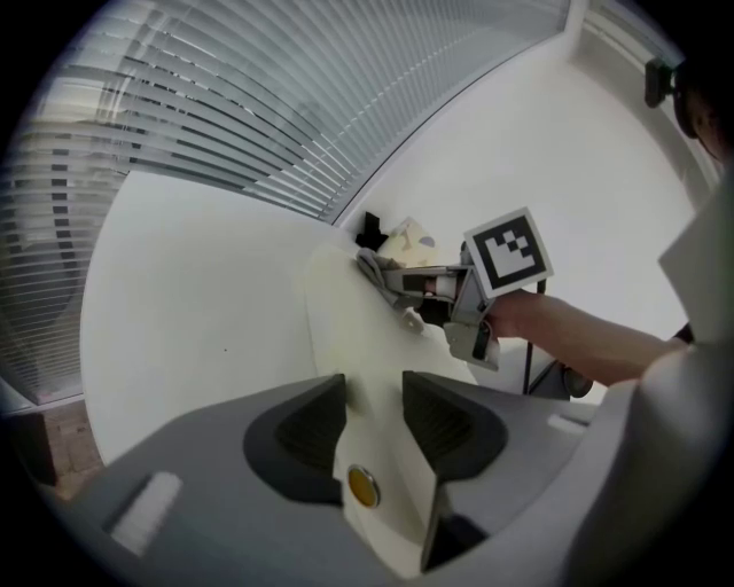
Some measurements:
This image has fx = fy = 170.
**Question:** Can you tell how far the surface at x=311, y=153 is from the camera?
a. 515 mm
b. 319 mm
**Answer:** b

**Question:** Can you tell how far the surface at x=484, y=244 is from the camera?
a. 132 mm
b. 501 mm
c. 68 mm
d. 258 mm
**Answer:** a

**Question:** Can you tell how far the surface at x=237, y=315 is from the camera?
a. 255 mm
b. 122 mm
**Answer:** b

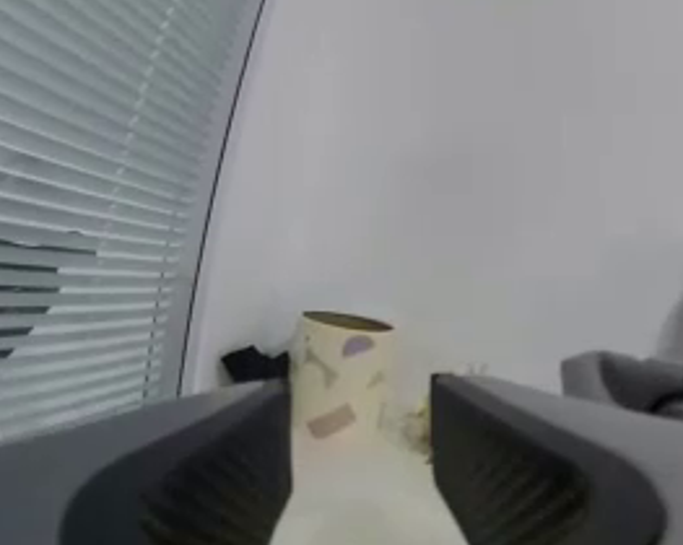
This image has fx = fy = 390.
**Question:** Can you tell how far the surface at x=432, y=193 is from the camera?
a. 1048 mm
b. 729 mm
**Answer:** b

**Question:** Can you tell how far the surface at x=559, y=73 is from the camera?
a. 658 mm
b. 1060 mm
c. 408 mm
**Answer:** a

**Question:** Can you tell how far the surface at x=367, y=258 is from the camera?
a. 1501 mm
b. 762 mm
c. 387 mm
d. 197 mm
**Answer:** b

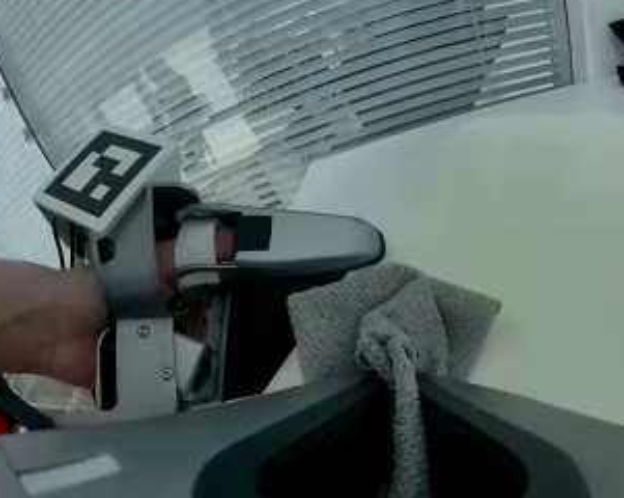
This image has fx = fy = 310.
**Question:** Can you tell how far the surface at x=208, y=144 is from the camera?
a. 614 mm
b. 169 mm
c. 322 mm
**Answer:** a

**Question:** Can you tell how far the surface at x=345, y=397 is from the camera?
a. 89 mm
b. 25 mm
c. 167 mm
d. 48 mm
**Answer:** a

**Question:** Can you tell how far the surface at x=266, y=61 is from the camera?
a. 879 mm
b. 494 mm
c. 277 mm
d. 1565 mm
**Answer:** b

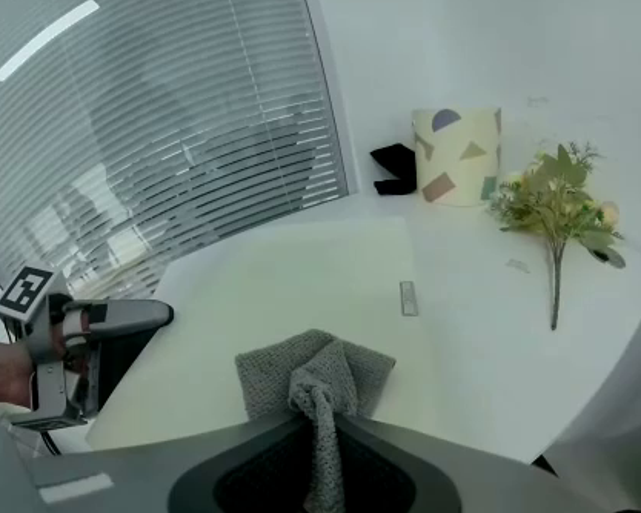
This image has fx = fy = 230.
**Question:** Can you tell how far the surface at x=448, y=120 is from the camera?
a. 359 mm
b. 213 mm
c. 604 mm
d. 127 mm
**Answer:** a

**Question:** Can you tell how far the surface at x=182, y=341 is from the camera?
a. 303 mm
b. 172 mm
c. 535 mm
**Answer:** b

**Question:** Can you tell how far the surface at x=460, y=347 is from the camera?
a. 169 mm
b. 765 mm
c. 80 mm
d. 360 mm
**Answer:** a

